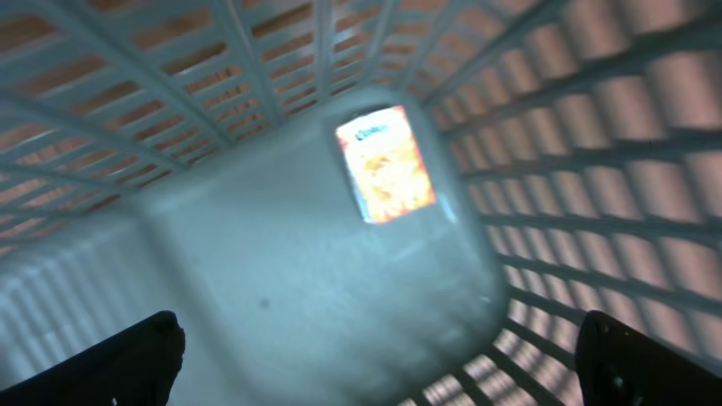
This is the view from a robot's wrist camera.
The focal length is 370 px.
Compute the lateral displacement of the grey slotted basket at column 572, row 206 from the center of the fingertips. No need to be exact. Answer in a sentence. Relative to the jaws, the side-to-side position of the grey slotted basket at column 572, row 206 is 4 inches right.
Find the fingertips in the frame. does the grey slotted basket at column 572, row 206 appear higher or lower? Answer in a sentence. In the frame, the grey slotted basket at column 572, row 206 appears higher than the fingertips.
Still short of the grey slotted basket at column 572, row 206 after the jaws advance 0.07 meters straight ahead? Yes.
